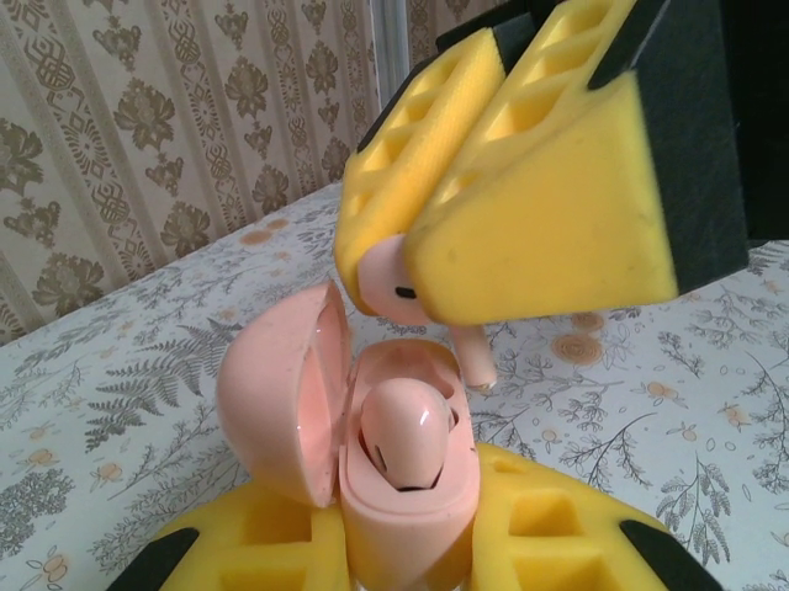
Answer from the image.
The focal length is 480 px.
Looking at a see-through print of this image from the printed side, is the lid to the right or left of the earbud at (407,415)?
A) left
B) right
A) left
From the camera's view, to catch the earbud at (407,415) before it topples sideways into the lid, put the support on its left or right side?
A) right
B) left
B) left
